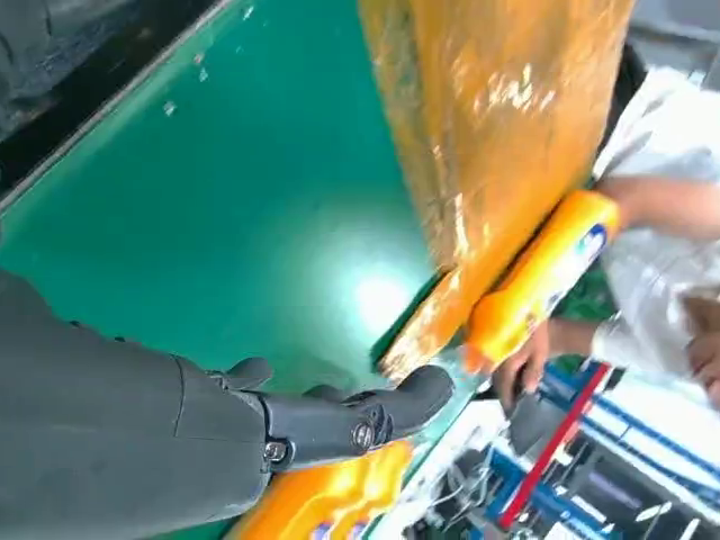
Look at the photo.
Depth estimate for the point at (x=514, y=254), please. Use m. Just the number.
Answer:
0.643
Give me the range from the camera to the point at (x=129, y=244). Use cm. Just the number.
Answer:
23.4
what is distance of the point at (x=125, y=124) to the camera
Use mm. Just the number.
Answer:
205
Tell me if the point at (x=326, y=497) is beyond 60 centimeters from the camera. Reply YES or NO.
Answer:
NO
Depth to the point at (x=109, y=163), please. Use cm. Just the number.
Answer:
20.8
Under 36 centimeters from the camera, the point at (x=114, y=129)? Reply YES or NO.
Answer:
YES
